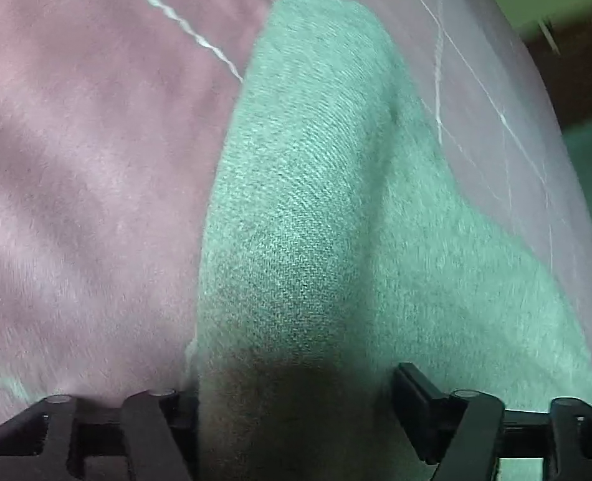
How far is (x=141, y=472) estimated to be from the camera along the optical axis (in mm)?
69

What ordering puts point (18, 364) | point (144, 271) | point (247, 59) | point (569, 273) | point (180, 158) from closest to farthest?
point (18, 364), point (144, 271), point (180, 158), point (247, 59), point (569, 273)

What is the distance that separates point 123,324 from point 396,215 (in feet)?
0.367

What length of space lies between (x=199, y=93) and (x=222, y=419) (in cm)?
10.6

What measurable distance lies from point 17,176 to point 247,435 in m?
0.083

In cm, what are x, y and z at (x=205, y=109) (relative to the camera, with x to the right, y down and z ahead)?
(-3.1, -4.4, 15.3)

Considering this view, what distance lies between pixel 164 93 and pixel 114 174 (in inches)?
1.47

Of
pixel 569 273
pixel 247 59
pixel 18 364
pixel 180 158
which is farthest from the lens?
pixel 569 273

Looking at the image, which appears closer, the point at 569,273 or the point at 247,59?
the point at 247,59

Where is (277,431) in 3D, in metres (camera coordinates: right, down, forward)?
(-0.005, 0.046, 0.106)

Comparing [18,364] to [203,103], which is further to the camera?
[203,103]

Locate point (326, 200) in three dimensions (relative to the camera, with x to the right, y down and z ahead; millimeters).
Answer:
(9, -12, 136)

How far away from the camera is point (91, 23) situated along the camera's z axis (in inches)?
5.02

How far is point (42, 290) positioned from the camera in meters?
0.095

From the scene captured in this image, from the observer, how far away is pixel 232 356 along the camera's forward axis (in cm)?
11.2

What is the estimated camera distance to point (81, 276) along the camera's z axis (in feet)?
0.342

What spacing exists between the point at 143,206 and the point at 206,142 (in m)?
0.036

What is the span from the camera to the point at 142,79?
5.40 inches

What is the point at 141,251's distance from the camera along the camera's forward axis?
11.8cm

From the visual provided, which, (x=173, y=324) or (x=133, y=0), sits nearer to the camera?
(x=173, y=324)

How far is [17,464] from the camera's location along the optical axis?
62 mm

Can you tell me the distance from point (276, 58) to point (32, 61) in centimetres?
8.3

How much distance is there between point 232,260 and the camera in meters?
0.122
